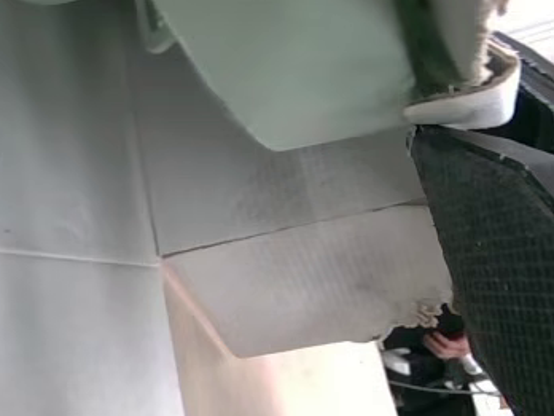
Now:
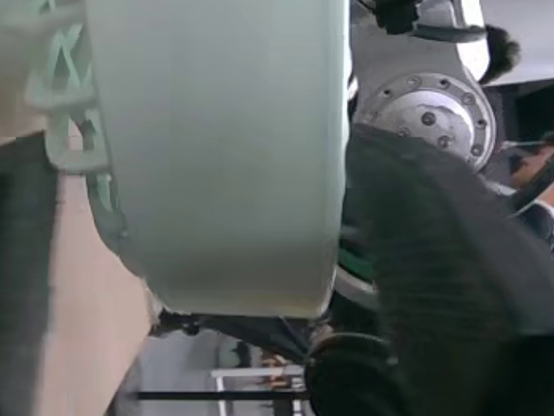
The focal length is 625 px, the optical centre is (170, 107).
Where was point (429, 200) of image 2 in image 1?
on the gripper
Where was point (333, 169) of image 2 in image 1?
moved
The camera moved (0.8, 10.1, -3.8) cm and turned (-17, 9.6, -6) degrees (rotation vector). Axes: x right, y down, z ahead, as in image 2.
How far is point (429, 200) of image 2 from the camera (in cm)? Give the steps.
Same point in image 1: it moves with the camera, so can't triangulate
Estimated depth: about 7.6 cm
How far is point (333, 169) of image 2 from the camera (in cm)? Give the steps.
Same point in image 1: it moved, so can't triangulate
Estimated depth: about 7.0 cm
